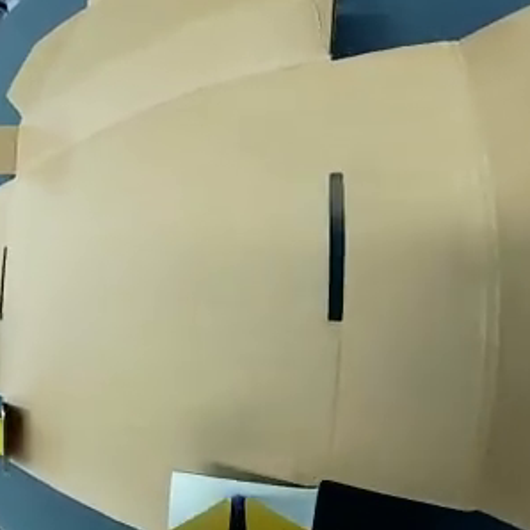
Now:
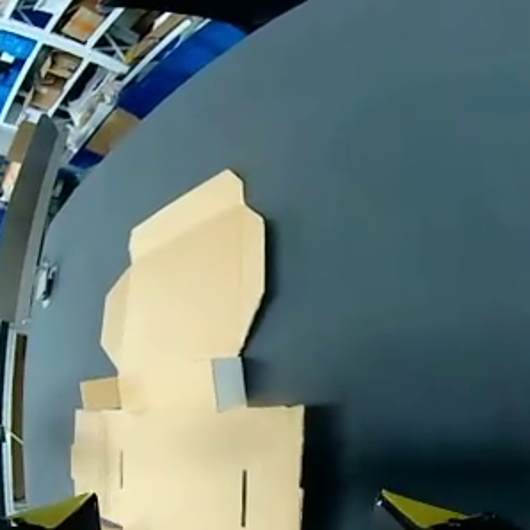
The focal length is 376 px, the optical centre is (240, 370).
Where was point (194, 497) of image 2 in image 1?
[164, 273]
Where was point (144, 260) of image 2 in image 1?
[109, 0]
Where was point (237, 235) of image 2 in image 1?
out of view
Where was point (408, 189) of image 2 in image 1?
out of view
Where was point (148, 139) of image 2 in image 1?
out of view
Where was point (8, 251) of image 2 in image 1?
out of view
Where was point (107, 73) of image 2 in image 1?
out of view
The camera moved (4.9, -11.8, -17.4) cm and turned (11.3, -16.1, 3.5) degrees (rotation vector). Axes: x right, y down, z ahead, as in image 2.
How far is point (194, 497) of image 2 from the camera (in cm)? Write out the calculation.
In image 1: (164, 273)
Lens distortion: too large to triangulate
Depth by eye: about 31.1 cm
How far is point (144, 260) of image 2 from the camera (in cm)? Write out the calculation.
In image 1: (109, 0)
Lens distortion: too large to triangulate
Depth by eye: about 41.5 cm
